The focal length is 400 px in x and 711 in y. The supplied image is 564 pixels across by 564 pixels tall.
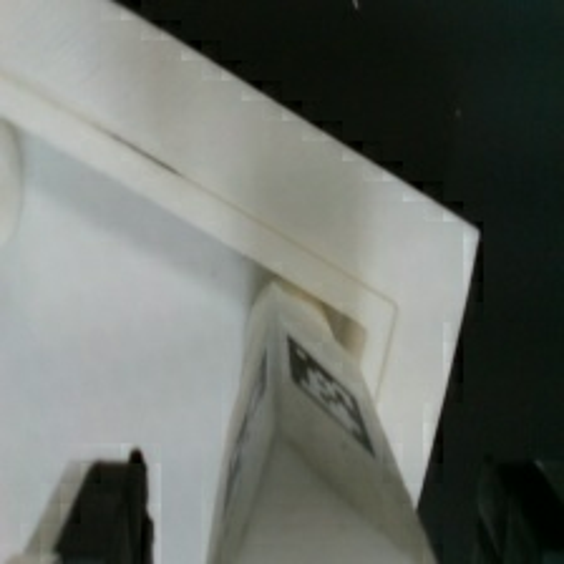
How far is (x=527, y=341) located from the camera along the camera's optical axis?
16.0 cm

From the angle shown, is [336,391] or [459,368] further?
[459,368]

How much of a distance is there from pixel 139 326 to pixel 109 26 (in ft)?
0.203

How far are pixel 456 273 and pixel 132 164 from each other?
101 millimetres

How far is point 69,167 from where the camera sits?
0.462 feet

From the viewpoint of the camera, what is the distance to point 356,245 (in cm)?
12.3

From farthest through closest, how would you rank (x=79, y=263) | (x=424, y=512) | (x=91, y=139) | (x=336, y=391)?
(x=424, y=512) → (x=79, y=263) → (x=91, y=139) → (x=336, y=391)

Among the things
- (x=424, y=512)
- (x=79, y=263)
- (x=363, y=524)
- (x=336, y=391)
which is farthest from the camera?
(x=424, y=512)

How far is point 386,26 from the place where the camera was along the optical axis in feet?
0.472

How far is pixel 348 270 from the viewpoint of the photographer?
4.87 inches

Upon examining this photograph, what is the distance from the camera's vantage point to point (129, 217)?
144mm

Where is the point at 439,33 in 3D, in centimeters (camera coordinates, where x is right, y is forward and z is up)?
(5.6, 14.5, 5.0)

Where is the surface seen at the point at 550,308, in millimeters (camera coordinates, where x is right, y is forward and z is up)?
(105, 159, -7)

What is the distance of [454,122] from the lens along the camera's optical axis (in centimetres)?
14.9

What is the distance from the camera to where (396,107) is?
0.147 metres

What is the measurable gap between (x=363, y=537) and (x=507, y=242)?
12.4cm

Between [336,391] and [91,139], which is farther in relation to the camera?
[91,139]

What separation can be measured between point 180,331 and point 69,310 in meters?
0.040

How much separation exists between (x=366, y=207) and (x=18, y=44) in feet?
0.338

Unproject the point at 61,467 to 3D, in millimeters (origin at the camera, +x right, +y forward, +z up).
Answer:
(-85, 152, -41)

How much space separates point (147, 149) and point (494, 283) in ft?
0.429

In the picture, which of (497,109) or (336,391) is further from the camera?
(497,109)

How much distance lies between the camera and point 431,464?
164 millimetres
